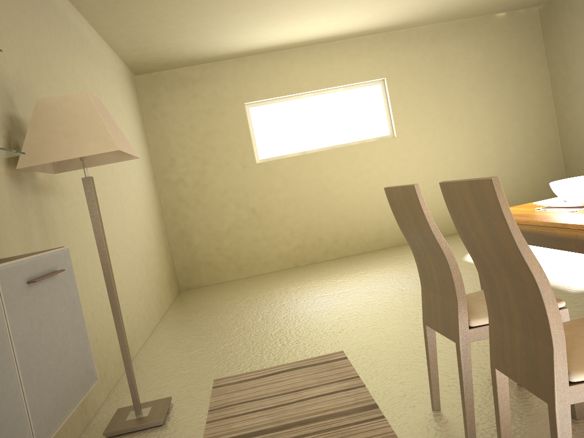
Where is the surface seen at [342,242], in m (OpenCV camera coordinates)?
(0.72, 0.34, 7.17)

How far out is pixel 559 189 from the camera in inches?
80.9

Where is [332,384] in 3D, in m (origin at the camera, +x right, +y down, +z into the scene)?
(0.22, 0.90, 2.76)

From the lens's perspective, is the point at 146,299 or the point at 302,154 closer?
the point at 146,299

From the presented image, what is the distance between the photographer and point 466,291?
4.11 meters

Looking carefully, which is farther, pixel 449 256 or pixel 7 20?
pixel 7 20

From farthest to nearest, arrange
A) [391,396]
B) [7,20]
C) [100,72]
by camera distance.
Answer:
1. [100,72]
2. [7,20]
3. [391,396]

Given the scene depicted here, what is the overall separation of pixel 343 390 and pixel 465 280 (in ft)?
7.39

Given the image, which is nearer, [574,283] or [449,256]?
[449,256]

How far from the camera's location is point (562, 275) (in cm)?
404

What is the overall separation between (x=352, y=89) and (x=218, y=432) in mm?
5687

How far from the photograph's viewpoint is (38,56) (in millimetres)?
3249

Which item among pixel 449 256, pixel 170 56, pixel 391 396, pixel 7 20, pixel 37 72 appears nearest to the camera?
pixel 449 256

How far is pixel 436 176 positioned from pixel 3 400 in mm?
6651

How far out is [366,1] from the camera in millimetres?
5702

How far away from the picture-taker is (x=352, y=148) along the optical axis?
281 inches

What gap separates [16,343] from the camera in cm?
147

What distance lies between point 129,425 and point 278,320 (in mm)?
1864

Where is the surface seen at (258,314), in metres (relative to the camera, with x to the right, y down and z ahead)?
(-0.31, 0.89, 4.73)

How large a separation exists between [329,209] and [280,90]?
1773 mm

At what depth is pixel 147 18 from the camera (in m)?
4.95

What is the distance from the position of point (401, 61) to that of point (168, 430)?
19.8 feet

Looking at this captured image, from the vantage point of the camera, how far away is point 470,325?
1.91 m
